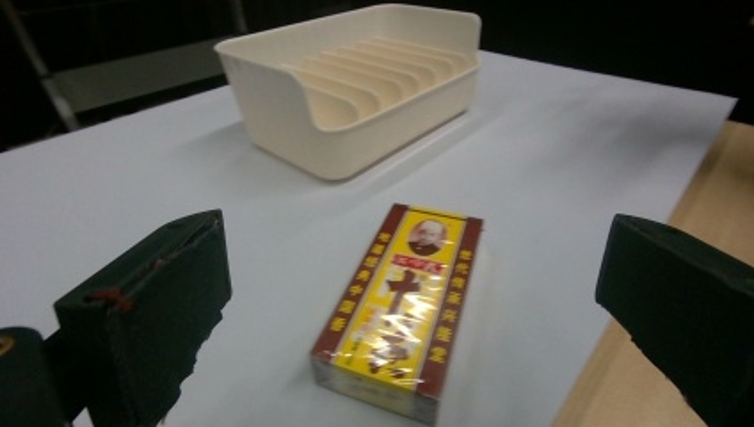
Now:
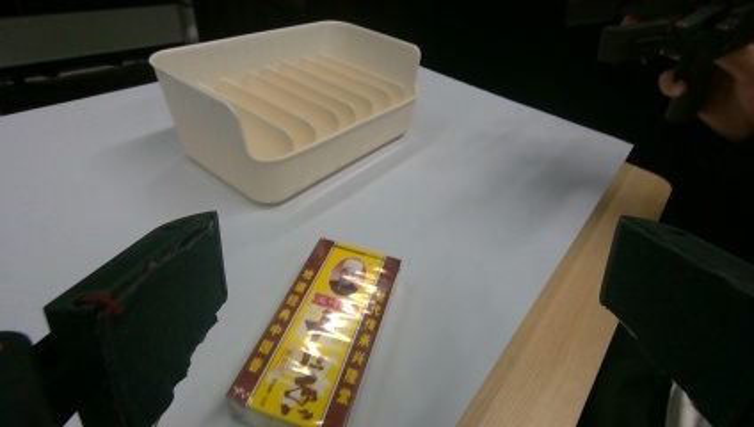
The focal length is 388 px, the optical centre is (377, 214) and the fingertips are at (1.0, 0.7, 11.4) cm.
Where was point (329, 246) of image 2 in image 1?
[404, 210]
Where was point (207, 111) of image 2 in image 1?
[271, 87]
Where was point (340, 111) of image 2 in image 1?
[403, 81]
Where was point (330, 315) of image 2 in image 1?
[412, 275]
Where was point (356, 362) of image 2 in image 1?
[447, 319]
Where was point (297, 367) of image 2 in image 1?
[383, 325]
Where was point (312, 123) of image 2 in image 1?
[375, 93]
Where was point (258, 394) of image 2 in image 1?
[343, 352]
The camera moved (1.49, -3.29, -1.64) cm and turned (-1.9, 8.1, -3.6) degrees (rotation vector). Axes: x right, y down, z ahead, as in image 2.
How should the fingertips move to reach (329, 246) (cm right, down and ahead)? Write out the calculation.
In image 1: (404, 210)
Lens distortion: small
Corrected for the turn = (404, 210) rotated by (1.9, -8.1, 3.6) degrees = (350, 197)
Shift in y = 197 - 246 = -49 px
Pixels from centre = 197 - 214 = -17 px
Depth = (focal length * move down - pixels from centre * move ahead) / shift = (388 * (-3.29) - (-17) * (-1.64)) / (-49) = (-1276.52 - 27.88) / (-49) = -1304.4 / (-49) = 26.6 cm
Right of the camera = (x - centre x) * depth / focal length = (329 - 377) * 26.6 / 388 = -3.3 cm
Down from the camera = (y - centre y) * depth / focal length = (246 - 214) * 26.6 / 388 = 2.2 cm
From the fingertips = (right, down, depth) - fingertips = (-3.3, 2.2, 26.6) - (1.0, 0.7, 11.4) = (-4.3, 1.5, 15.2) cm
Is that point where the fingertips would close? no
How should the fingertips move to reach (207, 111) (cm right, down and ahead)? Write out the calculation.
In image 1: (271, 87)
Lens distortion: small
Corrected for the turn = (271, 87) rotated by (1.9, -8.1, 3.6) degrees = (217, 57)
Shift in y = 57 - 111 = -54 px
Pixels from centre = 57 - 214 = -157 px
Depth = (focal length * move down - pixels from centre * move ahead) / shift = (388 * (-3.29) - (-157) * (-1.64)) / (-54) = (-1276.52 - 257.48) / (-54) = -1534 / (-54) = 28.4 cm
Right of the camera = (x - centre x) * depth / focal length = (207 - 377) * 28.4 / 388 = -12.4 cm
Down from the camera = (y - centre y) * depth / focal length = (111 - 214) * 28.4 / 388 = -7.5 cm
From the fingertips = (right, down, depth) - fingertips = (-12.4, -7.5, 28.4) - (1.0, 0.7, 11.4) = (-13.4, -8.2, 17.0) cm
Is that point where the fingertips would close? no
